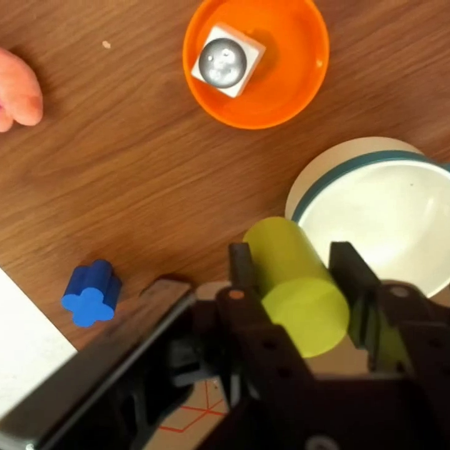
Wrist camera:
Width-wise, the blue block comes in at 5.1 cm.
The blue block @ x=90, y=297 and the yellow cylinder @ x=304, y=302 are 27.0 cm apart.
